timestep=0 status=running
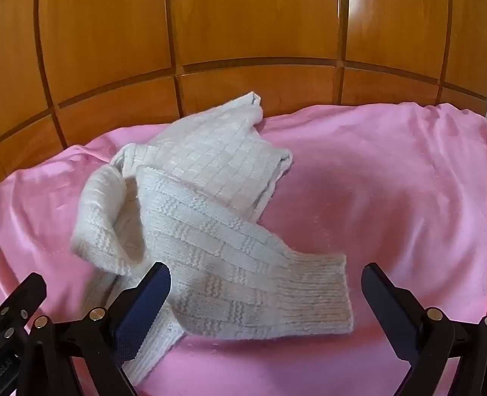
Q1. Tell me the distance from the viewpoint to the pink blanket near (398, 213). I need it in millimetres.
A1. 220mm

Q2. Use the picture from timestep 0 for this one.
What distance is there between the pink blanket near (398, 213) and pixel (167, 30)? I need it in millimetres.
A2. 495mm

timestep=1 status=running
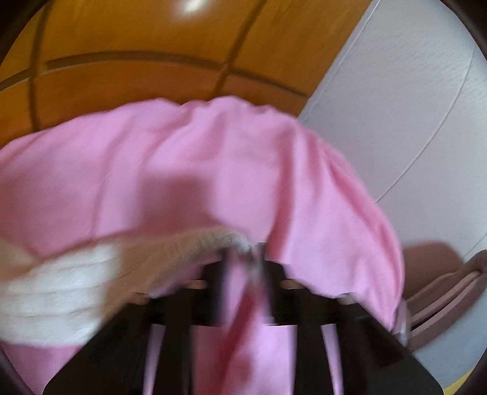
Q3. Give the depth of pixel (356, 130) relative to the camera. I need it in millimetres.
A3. 433mm

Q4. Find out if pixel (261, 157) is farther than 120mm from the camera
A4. yes

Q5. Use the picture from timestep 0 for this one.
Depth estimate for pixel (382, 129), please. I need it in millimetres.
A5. 366mm

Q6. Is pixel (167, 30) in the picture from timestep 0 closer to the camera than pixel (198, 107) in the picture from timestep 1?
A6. no

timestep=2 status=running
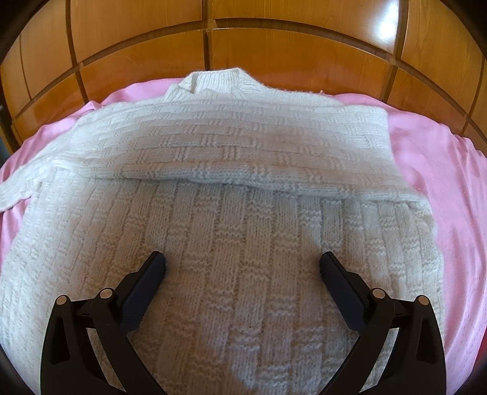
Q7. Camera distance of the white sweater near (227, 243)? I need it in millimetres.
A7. 102mm

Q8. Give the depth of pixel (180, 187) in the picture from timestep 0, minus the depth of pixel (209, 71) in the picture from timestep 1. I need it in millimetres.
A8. -98mm

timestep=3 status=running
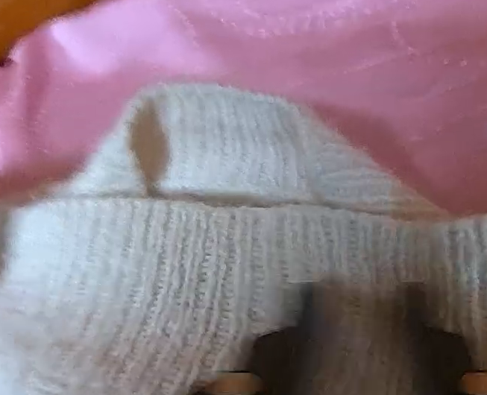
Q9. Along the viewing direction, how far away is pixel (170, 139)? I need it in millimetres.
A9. 160mm

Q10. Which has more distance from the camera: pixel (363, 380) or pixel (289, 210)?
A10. pixel (289, 210)

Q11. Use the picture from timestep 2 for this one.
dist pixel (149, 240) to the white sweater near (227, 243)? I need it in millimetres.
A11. 48mm

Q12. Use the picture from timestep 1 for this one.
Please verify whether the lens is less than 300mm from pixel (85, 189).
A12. yes

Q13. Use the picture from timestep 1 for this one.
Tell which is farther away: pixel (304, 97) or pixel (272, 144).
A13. pixel (304, 97)

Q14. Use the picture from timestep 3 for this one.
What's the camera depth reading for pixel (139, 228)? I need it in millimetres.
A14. 147mm

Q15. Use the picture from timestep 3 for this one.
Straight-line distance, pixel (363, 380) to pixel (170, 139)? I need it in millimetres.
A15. 102mm

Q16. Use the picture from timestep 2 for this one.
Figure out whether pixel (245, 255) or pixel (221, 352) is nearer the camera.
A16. pixel (221, 352)

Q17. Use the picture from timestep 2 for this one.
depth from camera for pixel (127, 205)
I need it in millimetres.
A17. 115mm

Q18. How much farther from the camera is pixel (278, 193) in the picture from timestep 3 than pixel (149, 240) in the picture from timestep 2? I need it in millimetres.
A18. 39mm

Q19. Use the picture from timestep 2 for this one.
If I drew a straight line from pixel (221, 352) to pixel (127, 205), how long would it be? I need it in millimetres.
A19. 110mm

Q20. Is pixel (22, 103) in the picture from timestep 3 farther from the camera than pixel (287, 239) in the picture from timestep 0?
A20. yes

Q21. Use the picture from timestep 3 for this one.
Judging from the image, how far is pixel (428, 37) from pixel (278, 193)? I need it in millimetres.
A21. 119mm

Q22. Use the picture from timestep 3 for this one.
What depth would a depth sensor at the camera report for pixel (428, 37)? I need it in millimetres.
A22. 194mm

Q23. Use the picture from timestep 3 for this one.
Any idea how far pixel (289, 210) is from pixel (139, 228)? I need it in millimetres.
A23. 50mm

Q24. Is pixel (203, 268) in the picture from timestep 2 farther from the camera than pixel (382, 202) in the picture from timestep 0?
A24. no

